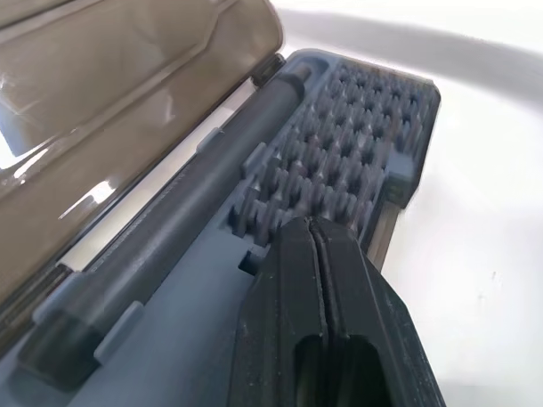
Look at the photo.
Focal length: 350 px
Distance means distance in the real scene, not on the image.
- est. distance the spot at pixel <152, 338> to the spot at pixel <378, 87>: 0.13 meters.
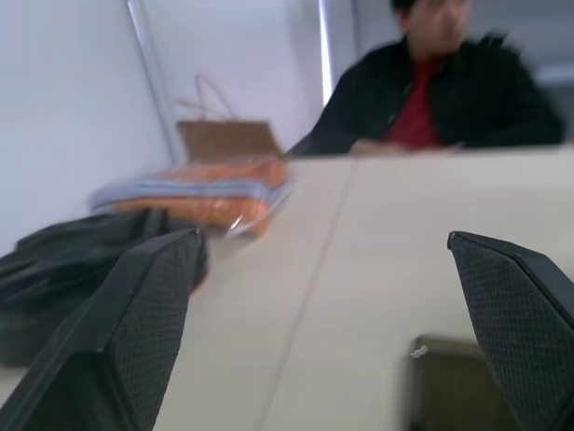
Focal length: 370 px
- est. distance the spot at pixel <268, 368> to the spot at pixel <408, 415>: 0.12 meters.
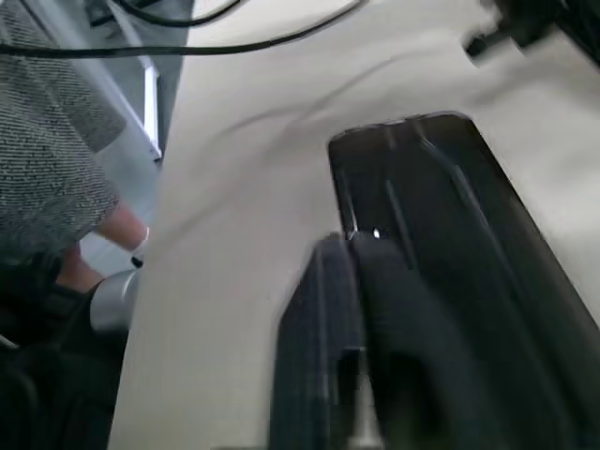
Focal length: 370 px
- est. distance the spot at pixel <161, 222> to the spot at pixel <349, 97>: 0.16 meters.
